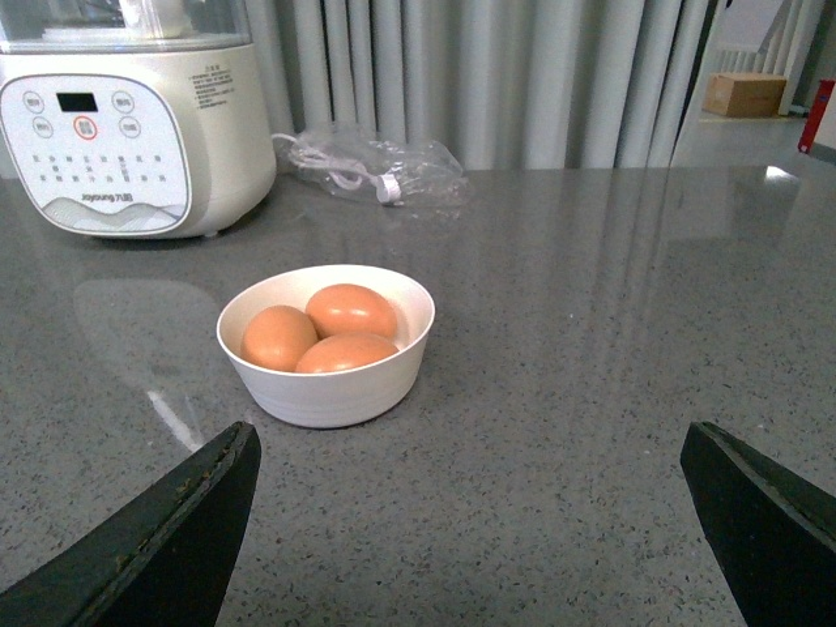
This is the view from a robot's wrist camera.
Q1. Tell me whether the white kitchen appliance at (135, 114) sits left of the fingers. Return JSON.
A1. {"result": true}

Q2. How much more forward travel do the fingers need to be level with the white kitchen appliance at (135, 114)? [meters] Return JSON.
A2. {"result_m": 0.360}

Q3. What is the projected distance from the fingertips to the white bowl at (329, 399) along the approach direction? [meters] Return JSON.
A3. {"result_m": 0.124}

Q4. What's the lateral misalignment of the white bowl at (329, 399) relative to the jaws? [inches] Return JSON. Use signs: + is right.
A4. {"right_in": -2.0}

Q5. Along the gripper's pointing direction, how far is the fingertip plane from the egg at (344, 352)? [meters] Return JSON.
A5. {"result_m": 0.141}

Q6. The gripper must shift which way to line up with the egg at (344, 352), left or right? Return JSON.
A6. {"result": "left"}

